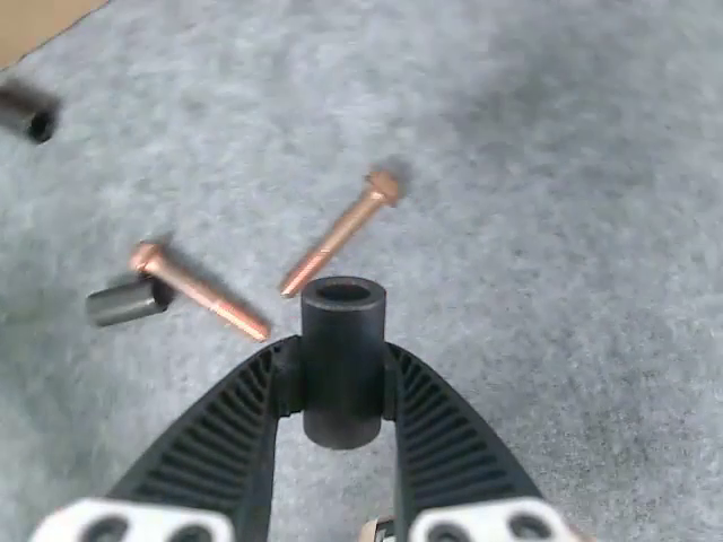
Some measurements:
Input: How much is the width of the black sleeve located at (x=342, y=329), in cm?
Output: approx. 1.9 centimetres
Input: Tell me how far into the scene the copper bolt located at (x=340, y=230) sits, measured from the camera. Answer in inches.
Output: approx. 9.4 inches
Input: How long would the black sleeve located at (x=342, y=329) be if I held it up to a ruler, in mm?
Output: approx. 40 millimetres
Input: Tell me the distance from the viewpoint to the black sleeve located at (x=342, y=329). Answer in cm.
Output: approx. 10.5 centimetres
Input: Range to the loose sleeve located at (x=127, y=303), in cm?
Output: approx. 24.2 centimetres
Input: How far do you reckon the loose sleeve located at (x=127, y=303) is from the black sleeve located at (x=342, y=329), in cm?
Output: approx. 17.6 centimetres
